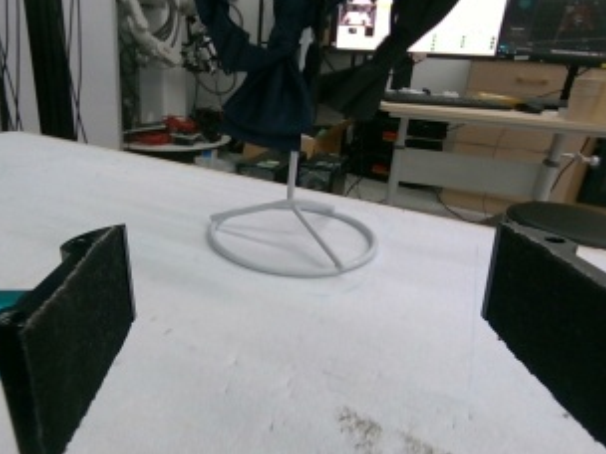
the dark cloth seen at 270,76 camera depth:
9 inches
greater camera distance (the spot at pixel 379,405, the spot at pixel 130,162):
the spot at pixel 130,162
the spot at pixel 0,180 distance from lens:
16 inches
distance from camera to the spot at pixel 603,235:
43 inches
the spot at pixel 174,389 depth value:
7 inches
